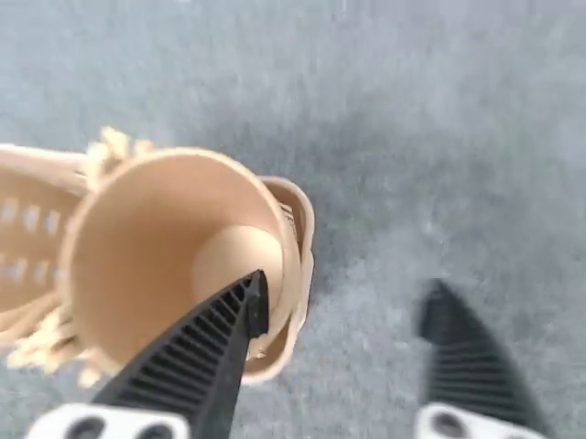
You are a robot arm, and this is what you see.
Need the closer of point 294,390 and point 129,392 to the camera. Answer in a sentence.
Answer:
Point 129,392 is closer.
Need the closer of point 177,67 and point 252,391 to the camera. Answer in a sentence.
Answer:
Point 252,391 is closer.
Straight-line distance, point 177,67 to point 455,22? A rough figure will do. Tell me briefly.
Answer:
About 237 mm.
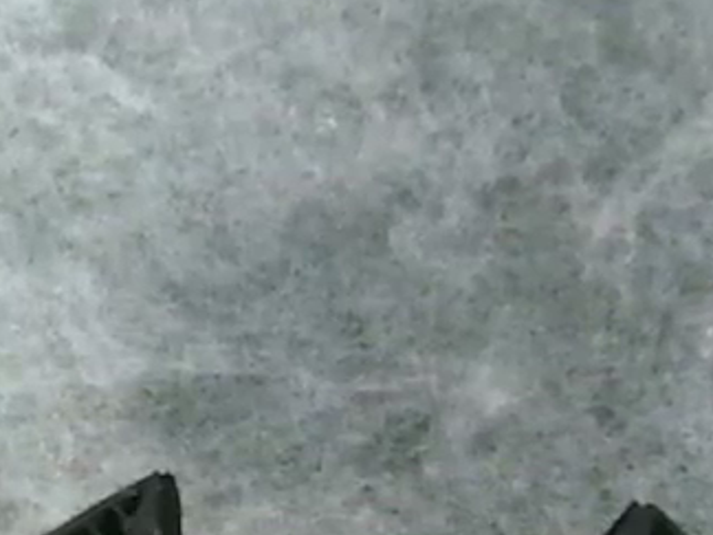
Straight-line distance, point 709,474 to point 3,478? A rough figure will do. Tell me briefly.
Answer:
About 95 mm.
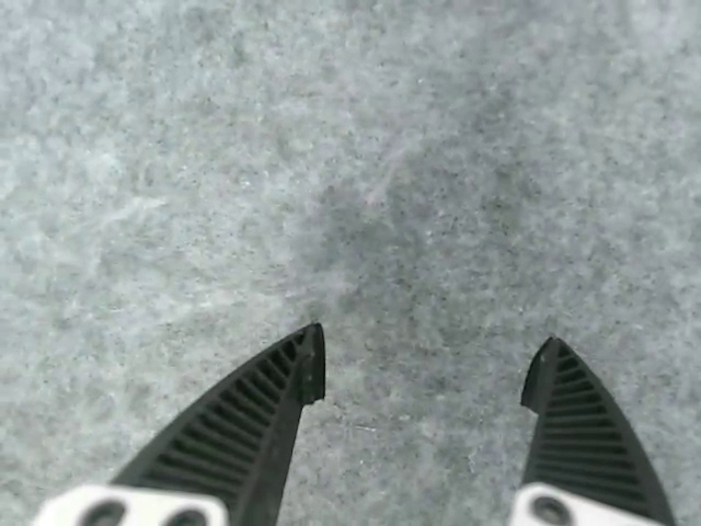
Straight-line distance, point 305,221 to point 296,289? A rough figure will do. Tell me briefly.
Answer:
About 20 mm.
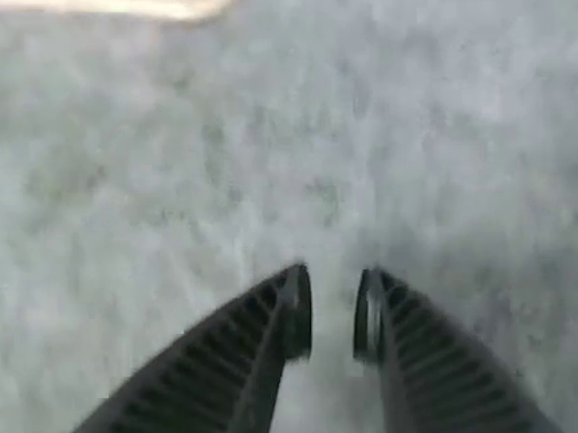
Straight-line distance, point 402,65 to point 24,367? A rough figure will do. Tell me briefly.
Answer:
About 135 mm.
